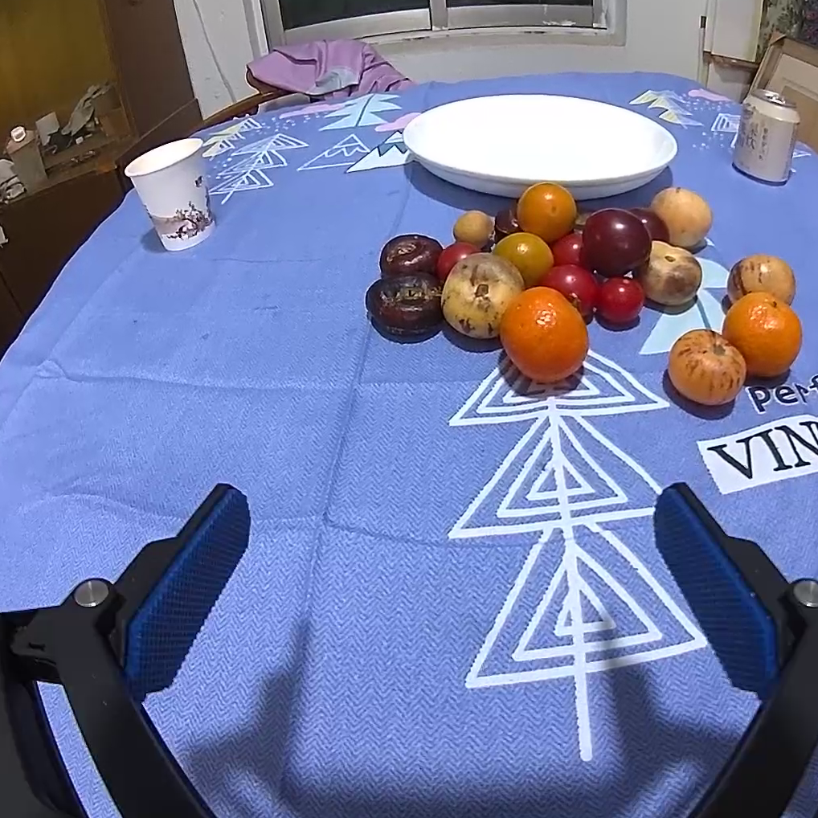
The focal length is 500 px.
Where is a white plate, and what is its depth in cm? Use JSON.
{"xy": [500, 143], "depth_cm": 47.4}
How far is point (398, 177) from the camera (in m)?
0.438
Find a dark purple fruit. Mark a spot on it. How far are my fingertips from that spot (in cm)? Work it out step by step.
Where the fingertips would meet: pixel (449, 481), depth ≈ 13.1 cm
Dark purple fruit: pixel (402, 306), depth ≈ 27.2 cm
Forward = object depth - fingertip depth = 27.2 - 13.1 = 14.1 cm
Right of the fingertips ≈ -2.6 cm
Down from the fingertips ≈ -6.0 cm
Straight-line distance = √(forward² + right² + down²) = √(14.1² + (-2.6)² + (-6.0)²) = 15.5 cm
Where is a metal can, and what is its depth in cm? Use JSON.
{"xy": [768, 121], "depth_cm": 37.3}
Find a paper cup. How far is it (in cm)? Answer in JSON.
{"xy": [165, 176], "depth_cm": 33.7}
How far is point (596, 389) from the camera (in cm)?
24.2
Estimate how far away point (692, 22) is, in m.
1.220
